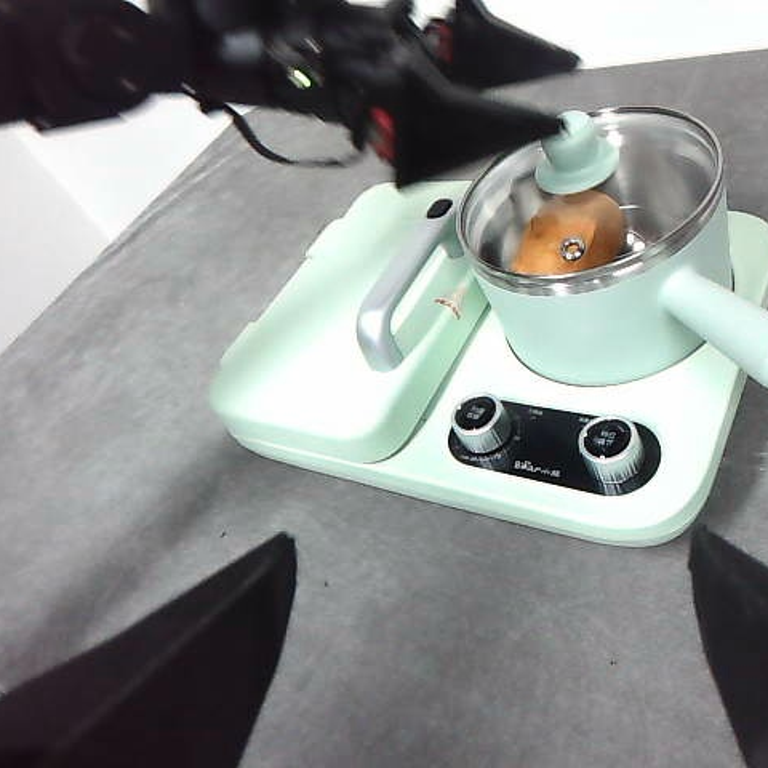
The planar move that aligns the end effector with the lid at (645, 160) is 3.6 inches right and 1.5 inches up.
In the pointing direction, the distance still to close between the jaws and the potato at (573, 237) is 12.2 inches.
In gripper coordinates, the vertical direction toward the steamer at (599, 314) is down.
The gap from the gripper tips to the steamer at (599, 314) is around 11.1 inches.
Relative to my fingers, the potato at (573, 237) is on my right.
